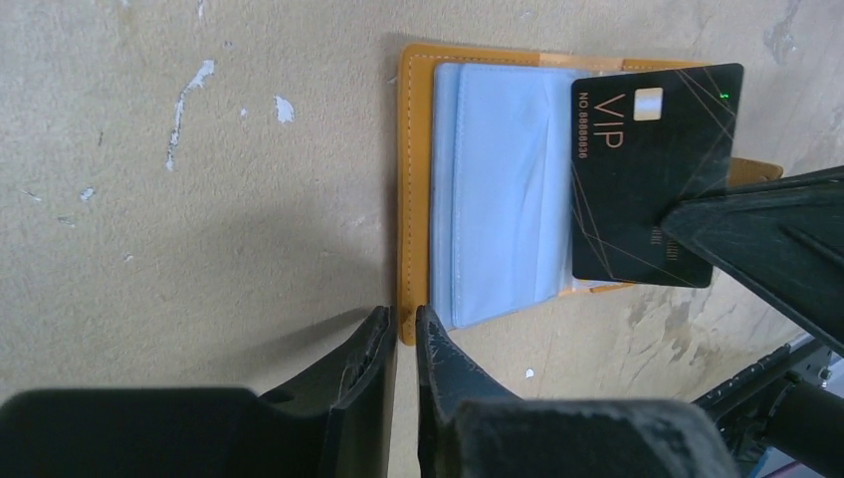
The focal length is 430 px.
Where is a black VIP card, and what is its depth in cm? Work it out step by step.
Pixel: (655, 117)
Edge pixels: (657, 72), (657, 284)
Size in pixels = 284 − 72 = 212 px
Physical size ≈ 8.1 cm
Distance = focal length × physical size ÷ size in pixels = 430 × 8.1 ÷ 212 = 16.4 cm
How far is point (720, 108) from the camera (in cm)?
14.4
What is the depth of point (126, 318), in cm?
11.8
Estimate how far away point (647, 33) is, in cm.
18.3
